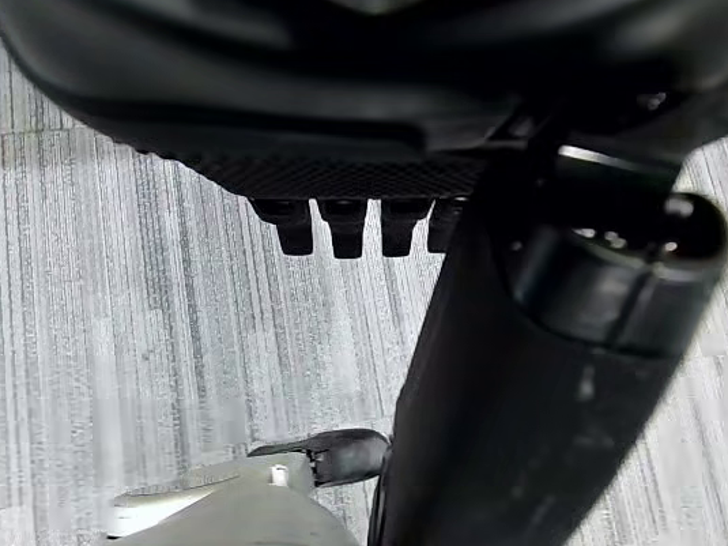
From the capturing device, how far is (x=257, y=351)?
1.927 feet

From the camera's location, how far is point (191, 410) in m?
0.559

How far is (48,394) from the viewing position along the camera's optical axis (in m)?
0.553

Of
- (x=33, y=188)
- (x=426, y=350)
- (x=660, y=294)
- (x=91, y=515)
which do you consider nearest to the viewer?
(x=660, y=294)

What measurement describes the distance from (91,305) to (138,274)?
74mm

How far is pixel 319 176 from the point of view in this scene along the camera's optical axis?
2.79 inches

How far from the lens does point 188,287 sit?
1.989ft

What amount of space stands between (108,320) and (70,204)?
185 mm

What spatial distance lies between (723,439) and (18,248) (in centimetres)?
108.6

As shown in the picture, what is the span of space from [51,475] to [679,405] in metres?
0.901

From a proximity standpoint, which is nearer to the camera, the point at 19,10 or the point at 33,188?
the point at 19,10

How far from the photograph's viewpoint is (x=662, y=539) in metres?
0.564

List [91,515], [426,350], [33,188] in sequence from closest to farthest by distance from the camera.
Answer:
[426,350] < [91,515] < [33,188]

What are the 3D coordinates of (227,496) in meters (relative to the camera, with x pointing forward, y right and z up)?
(0.123, -0.042, -0.069)

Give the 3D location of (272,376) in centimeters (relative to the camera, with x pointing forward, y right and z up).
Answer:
(57.9, -13.0, -14.7)

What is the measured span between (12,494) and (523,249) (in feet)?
2.370

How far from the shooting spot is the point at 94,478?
528 millimetres

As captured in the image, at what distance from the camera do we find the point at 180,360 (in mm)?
577

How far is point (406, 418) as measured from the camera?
62 millimetres

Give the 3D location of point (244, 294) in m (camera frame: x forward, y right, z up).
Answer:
(0.609, -0.176, -0.033)

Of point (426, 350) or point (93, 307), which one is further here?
point (93, 307)

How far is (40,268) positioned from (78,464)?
277 millimetres

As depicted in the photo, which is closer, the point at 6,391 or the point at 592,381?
the point at 592,381
